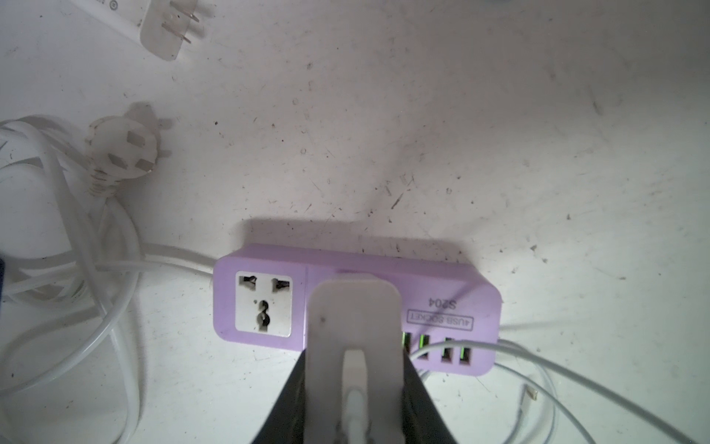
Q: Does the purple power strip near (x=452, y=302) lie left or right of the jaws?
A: Right for the purple power strip near (x=452, y=302).
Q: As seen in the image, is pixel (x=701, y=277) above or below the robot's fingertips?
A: Pixel (x=701, y=277) appears above the robot's fingertips in the image.
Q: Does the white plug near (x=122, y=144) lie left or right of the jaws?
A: Left for the white plug near (x=122, y=144).
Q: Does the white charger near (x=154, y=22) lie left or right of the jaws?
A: Left for the white charger near (x=154, y=22).
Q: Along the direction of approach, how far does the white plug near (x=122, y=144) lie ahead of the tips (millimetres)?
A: 95 mm in the pointing direction.
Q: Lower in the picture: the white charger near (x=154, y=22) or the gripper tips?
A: The gripper tips are lower in the picture.
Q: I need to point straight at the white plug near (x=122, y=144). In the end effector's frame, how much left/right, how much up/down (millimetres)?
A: Go 140 mm left and 57 mm up.
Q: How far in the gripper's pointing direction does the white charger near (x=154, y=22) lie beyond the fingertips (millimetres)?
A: Looks like 114 mm.
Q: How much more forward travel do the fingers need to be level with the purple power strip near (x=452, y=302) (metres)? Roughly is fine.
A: 0.04 m forward.
